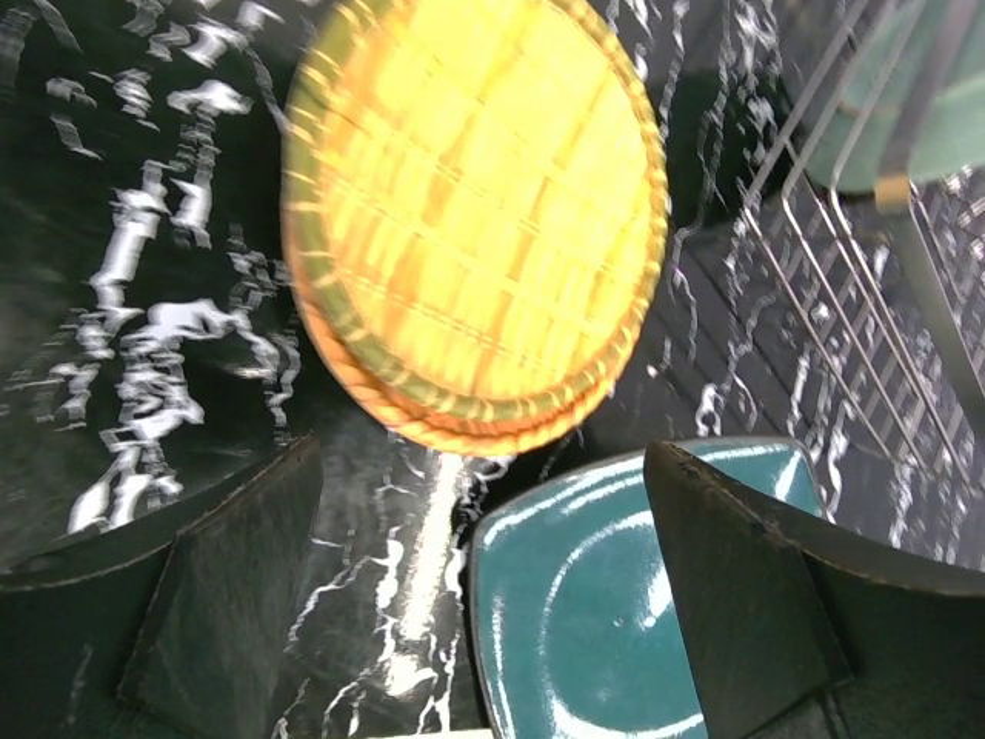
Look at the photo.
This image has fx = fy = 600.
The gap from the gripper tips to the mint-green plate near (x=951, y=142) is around 27.2 centimeters.
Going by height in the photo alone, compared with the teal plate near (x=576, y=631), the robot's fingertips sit higher.
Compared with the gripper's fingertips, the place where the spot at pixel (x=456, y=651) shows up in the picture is lower.
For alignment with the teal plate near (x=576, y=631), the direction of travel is right.
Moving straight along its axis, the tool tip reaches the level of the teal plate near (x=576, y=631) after 1.6 centimeters.
